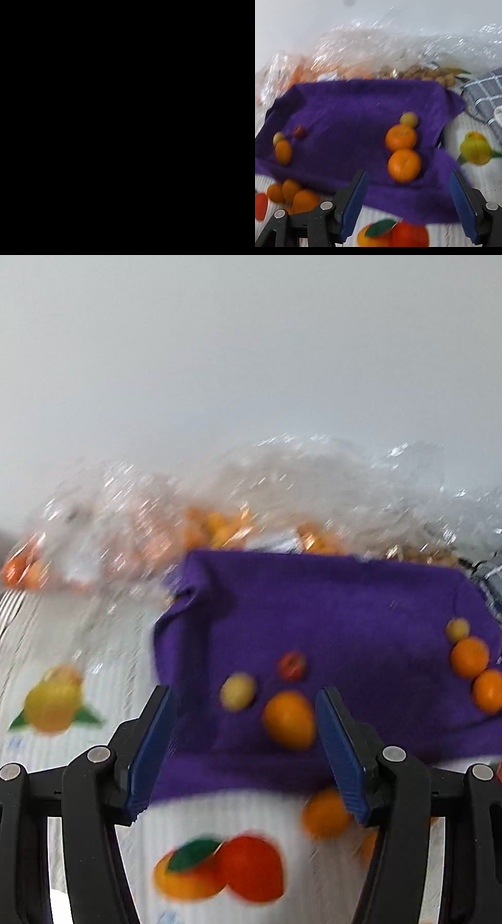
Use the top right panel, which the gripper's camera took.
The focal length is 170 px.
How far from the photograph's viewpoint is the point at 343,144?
0.258 m

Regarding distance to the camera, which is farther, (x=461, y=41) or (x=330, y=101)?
(x=330, y=101)

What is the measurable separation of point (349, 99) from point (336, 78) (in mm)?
61

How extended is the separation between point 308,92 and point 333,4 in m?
0.221

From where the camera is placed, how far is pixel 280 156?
9.28 inches

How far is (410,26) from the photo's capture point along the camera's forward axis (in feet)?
0.903

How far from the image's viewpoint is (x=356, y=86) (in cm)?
32.3

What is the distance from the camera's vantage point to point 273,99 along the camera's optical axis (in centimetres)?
36.6

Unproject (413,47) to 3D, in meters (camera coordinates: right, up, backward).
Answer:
(0.059, 0.138, -0.277)

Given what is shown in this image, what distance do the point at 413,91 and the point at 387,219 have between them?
0.215 meters

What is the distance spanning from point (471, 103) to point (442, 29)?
181mm

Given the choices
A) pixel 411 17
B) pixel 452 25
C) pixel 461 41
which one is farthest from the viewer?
pixel 452 25

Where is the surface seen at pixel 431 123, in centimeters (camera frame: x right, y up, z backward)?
(7.8, 0.1, -23.6)

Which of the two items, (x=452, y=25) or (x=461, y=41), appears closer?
(x=461, y=41)

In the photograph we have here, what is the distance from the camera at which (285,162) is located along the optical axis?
9.39 inches

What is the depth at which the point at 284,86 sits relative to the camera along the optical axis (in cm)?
36.2

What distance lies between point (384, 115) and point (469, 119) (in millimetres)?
147

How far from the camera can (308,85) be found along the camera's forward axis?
0.351 m

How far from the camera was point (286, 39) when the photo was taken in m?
0.408

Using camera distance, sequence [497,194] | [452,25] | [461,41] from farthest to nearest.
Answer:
[452,25]
[461,41]
[497,194]

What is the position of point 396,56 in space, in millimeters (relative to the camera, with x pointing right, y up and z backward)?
(31, 129, -306)

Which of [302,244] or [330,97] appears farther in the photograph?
[330,97]

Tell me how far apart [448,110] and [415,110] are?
0.062m
